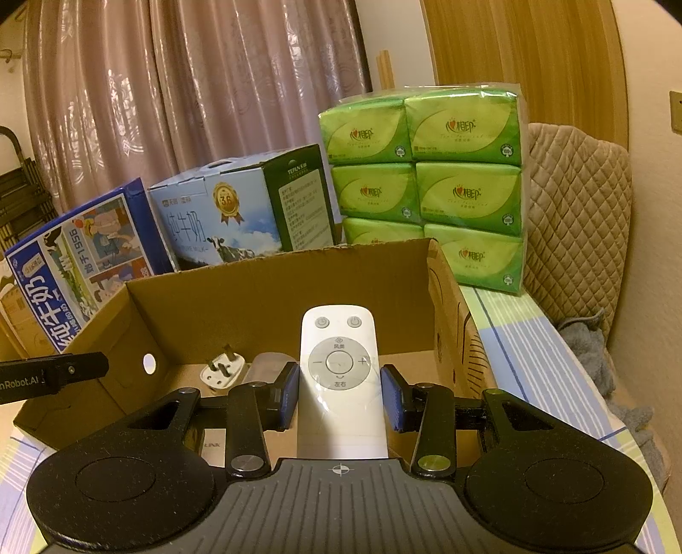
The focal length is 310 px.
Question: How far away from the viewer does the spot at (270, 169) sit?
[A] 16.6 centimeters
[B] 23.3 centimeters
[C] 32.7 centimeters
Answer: C

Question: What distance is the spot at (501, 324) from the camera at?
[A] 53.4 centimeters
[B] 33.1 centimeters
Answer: B

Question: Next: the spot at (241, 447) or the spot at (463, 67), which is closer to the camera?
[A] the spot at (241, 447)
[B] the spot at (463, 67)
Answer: A

